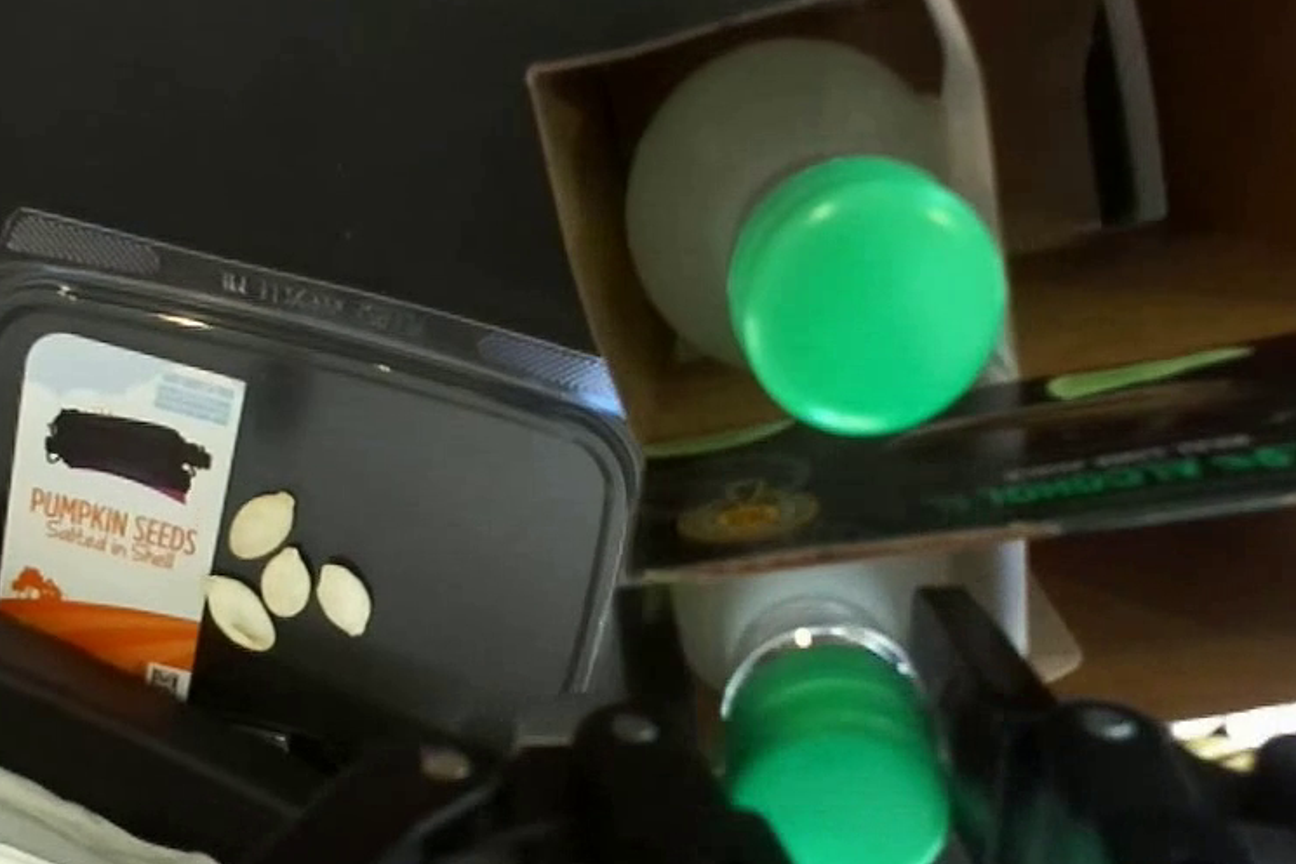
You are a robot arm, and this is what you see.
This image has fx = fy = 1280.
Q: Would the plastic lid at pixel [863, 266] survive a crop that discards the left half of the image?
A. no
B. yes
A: B
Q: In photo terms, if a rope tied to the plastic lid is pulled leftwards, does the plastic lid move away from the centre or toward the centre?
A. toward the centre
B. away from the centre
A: A
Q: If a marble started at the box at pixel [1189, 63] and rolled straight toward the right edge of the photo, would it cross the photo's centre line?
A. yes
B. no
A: B
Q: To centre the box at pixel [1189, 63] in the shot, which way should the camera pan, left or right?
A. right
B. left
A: A
